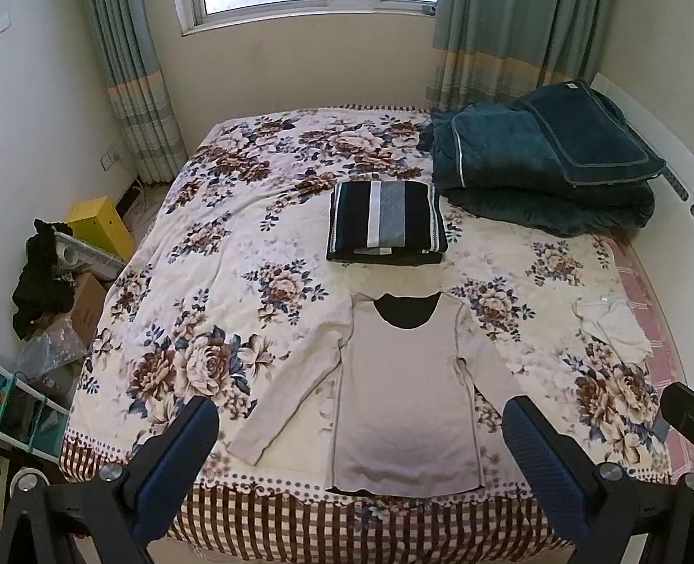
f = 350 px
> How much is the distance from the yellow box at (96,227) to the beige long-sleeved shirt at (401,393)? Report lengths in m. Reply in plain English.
The vector from the yellow box at (96,227) to the beige long-sleeved shirt at (401,393) has a length of 1.661 m.
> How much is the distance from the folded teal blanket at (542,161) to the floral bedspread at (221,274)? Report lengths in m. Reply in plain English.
The vector from the folded teal blanket at (542,161) to the floral bedspread at (221,274) has a length of 1.027 m.
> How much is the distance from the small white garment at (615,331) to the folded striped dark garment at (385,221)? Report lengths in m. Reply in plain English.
The vector from the small white garment at (615,331) to the folded striped dark garment at (385,221) has a length of 0.770 m.
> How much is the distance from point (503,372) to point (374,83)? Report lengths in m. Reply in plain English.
The vector from point (503,372) to point (374,83) has a length of 1.589 m.
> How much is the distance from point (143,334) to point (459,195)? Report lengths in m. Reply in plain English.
The vector from point (143,334) to point (459,195) has a length of 1.057 m.
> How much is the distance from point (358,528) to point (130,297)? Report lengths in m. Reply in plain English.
The vector from point (358,528) to point (130,297) has a length of 0.900 m.
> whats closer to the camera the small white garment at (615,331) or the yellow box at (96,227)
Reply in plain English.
From the camera's viewpoint, the closer of the small white garment at (615,331) and the yellow box at (96,227) is the small white garment.
